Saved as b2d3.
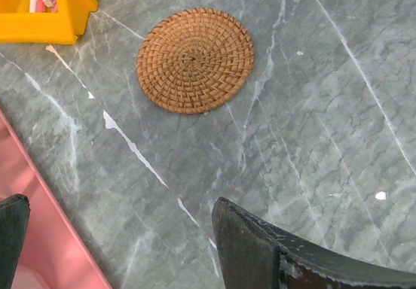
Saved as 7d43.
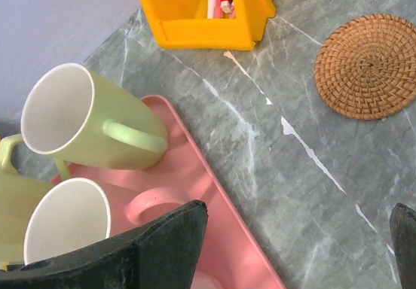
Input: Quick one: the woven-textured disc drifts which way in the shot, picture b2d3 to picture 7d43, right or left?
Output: Right.
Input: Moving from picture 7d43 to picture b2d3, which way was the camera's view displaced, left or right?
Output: Right.
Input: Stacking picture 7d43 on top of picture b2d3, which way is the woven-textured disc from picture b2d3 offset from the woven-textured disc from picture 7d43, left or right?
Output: Left.
